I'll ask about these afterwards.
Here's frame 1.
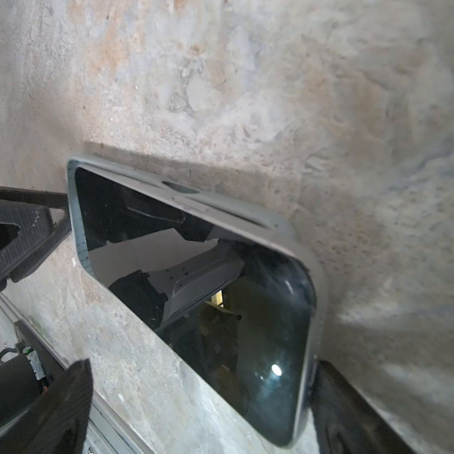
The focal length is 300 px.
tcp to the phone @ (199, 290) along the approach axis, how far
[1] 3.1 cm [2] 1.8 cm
1
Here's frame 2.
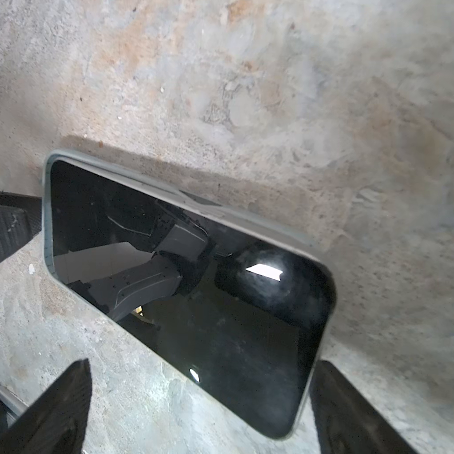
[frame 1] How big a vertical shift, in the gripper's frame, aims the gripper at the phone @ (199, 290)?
Up: 0.7 cm
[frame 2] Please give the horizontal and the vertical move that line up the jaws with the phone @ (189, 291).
Left: 0.1 cm; up: 0.0 cm
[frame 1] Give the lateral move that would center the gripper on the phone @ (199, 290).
Right: 0.3 cm
